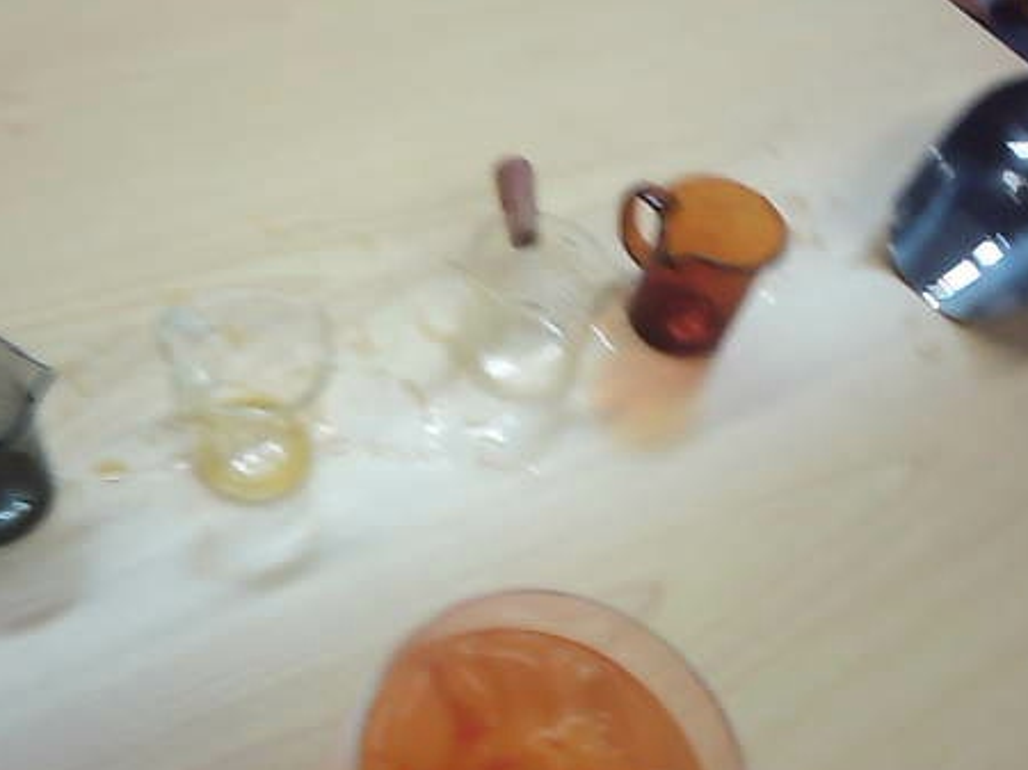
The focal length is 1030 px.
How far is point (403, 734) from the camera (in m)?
0.184
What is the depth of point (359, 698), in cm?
37.2
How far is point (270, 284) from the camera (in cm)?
47.6
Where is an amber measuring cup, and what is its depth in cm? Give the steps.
Position in the image: (720, 229)
Opposite edges: (702, 177), (702, 353)
Span in pixels = 353 - 177 = 176 px
Physical span: about 7.9 cm
Depth = focal length * physical span / span in pixels = 1030 * 7.9 / 176 = 46.2 cm
